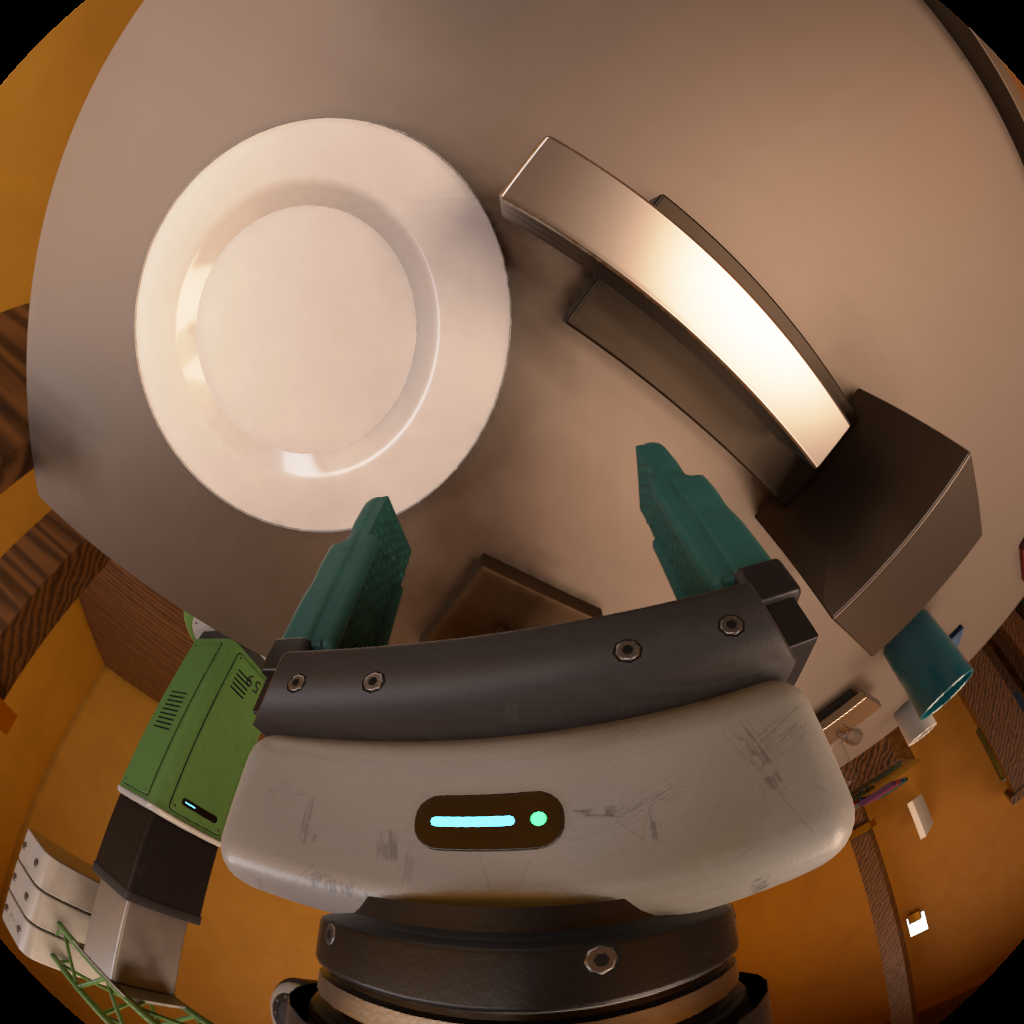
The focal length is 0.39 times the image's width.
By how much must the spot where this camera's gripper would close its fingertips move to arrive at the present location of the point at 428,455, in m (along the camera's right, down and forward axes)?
(-0.044, -0.025, 0.047)

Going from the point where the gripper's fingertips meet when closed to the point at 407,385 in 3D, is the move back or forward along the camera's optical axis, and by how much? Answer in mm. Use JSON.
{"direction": "forward", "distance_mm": 37}

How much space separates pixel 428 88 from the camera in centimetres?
11.2

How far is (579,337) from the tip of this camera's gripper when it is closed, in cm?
9.4

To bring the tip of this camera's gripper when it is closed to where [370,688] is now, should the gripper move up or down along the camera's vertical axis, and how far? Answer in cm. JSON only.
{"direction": "down", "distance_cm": 3.4}

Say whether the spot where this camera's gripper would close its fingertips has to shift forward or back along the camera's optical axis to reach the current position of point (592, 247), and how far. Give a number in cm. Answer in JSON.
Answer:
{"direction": "back", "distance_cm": 4.3}

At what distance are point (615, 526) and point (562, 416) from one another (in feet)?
0.26

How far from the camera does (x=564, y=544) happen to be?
0.825ft

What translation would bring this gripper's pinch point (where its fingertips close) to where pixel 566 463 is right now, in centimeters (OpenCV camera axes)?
(2.9, -2.3, 6.8)

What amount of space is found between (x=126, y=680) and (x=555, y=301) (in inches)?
154.25

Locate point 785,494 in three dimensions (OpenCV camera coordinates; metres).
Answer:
(0.171, -0.011, 0.211)

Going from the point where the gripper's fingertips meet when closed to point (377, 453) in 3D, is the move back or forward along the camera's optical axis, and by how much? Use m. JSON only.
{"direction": "forward", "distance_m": 0.049}

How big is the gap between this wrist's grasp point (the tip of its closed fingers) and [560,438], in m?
0.07

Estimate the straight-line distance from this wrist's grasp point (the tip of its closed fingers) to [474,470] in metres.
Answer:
0.08

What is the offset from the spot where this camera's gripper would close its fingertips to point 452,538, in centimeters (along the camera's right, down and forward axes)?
(-3.9, 2.1, 9.5)

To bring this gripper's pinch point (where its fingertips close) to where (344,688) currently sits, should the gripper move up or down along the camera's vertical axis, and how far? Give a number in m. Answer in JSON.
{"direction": "down", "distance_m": 0.036}

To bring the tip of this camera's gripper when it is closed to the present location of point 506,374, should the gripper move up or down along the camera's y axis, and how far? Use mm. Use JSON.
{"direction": "up", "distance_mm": 65}

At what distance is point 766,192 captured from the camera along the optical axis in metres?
0.13

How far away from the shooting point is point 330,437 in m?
0.21

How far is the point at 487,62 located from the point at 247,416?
0.23 m
